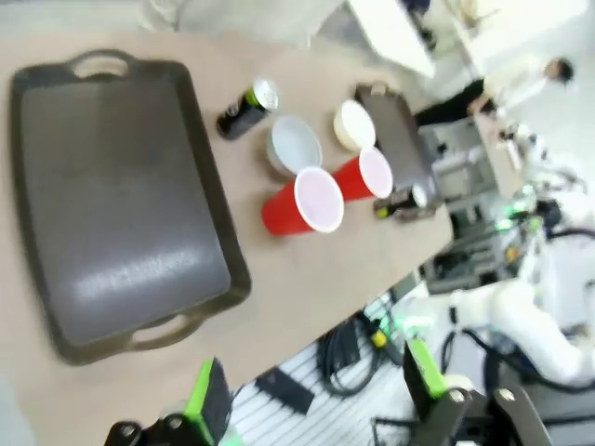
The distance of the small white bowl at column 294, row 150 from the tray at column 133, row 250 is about thirteen inches.
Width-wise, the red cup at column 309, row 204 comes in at five inches.
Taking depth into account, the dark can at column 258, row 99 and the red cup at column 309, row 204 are seven inches apart.
